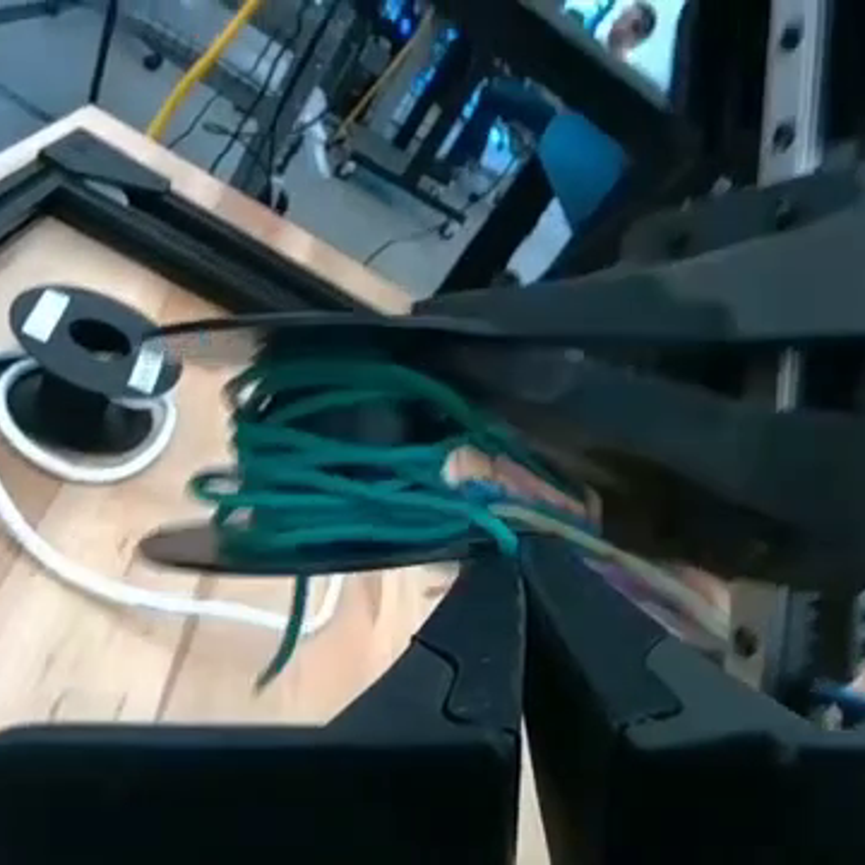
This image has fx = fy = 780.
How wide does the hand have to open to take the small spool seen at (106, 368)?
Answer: 5.5 centimetres
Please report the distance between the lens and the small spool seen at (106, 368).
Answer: 29.7 centimetres
